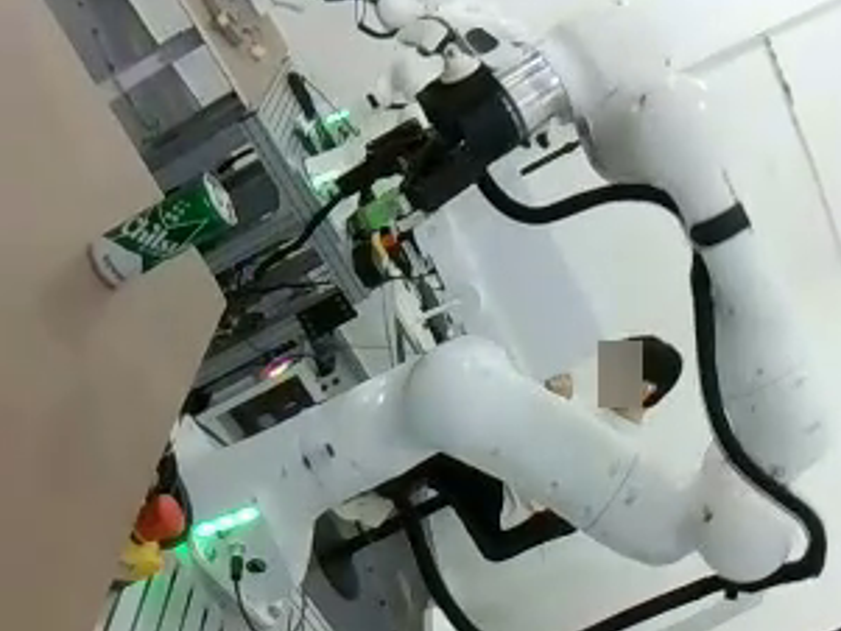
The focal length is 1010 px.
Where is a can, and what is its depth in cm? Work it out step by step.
Location: (196, 210)
Opposite edges: (93, 267), (226, 195)
Size in pixels = √((226 - 93)² + (267 - 195)²) = 151 px
True size ≈ 13.6 cm
Distance from the camera = focal length × true size / size in pixels = 1010 × 13.6 / 151 = 91.0 cm
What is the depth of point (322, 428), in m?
1.105
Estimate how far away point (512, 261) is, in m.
2.851
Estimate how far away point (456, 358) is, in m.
1.043
